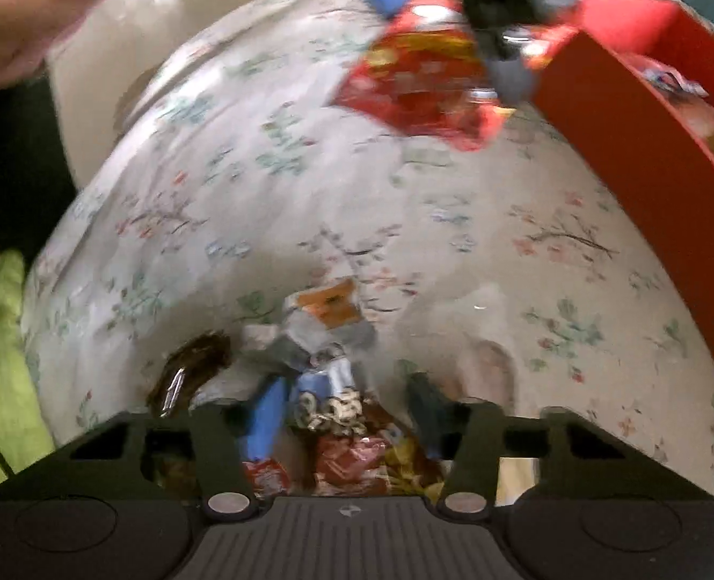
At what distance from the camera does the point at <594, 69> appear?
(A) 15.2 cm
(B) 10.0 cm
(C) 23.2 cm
A
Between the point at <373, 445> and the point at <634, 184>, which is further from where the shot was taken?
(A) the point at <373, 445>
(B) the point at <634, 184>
B
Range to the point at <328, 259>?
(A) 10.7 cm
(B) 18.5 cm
B
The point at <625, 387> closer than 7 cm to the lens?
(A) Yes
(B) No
B
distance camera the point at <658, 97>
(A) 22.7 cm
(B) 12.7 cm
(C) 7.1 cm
B
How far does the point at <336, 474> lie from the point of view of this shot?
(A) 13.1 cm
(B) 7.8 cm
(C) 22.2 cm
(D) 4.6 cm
A
